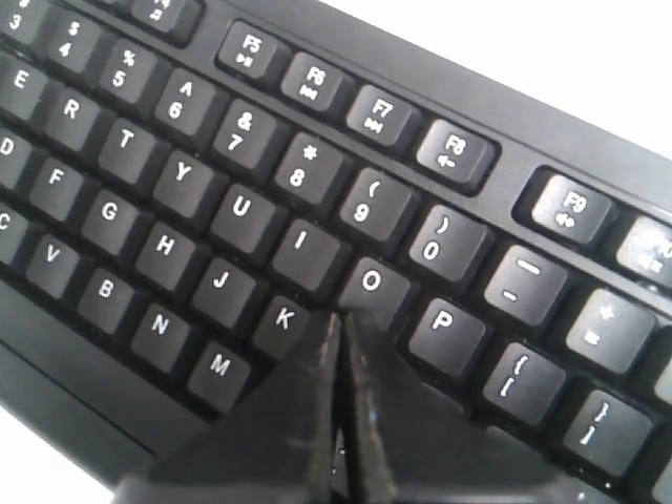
How much further along its pointing direction must the tool tip go to reach the level of the keyboard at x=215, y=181?
A) 3 centimetres B) 6 centimetres C) 11 centimetres
Answer:
A) 3 centimetres
is the keyboard left of the jaws
A) No B) Yes
Answer:
B) Yes
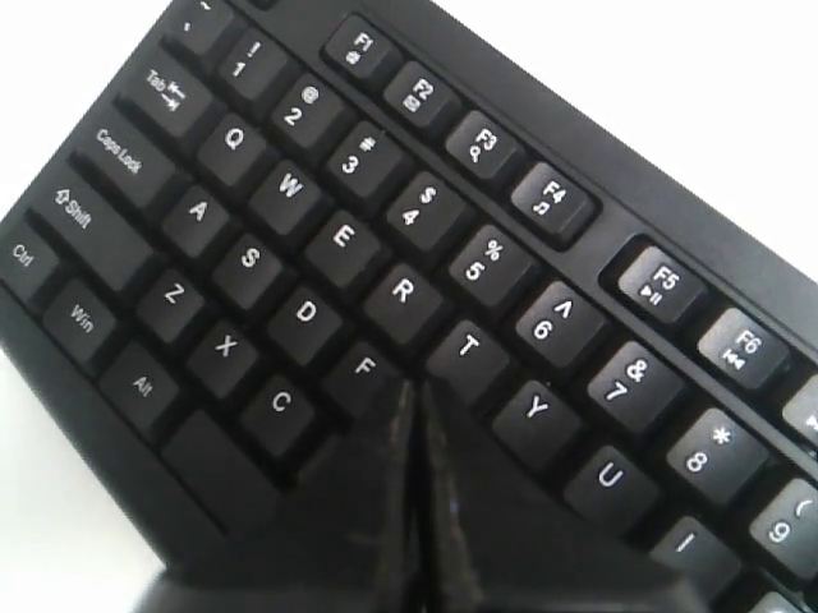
How much further along its pointing direction must the tool tip go to reach the level of the keyboard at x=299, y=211?
A) 4 centimetres B) 7 centimetres
Answer:
A) 4 centimetres
is the keyboard left of the jaws
A) No B) Yes
Answer:
B) Yes
